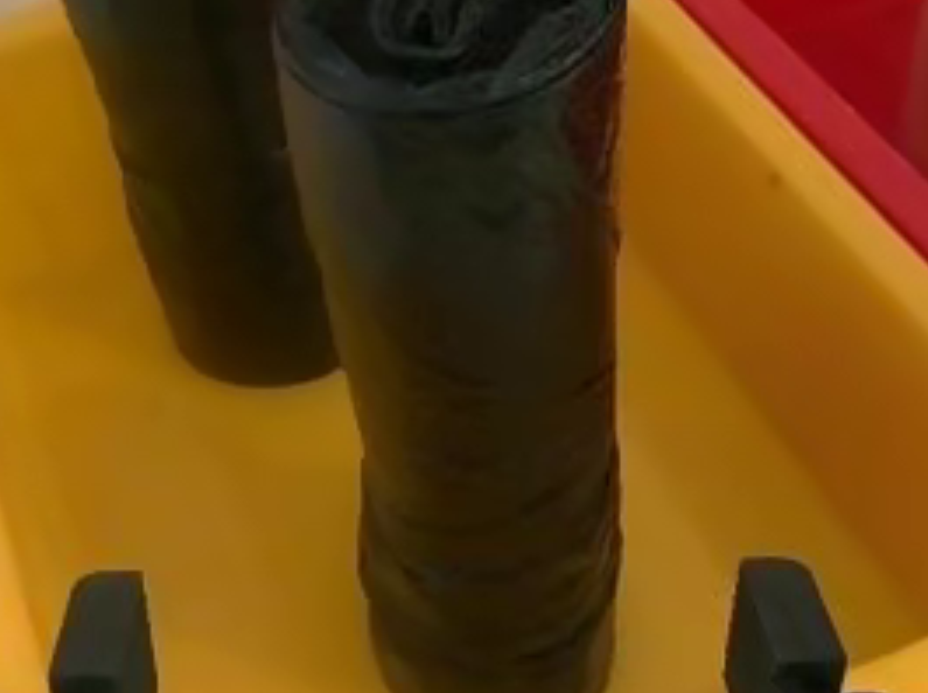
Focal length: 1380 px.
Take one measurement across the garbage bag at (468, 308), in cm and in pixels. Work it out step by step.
Actual size ≈ 3.8 cm
Edges: (330, 308), (614, 308)
Size in the image = 614 − 330 = 284 px
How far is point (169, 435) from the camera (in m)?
0.332
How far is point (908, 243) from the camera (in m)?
0.254
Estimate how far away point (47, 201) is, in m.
0.356
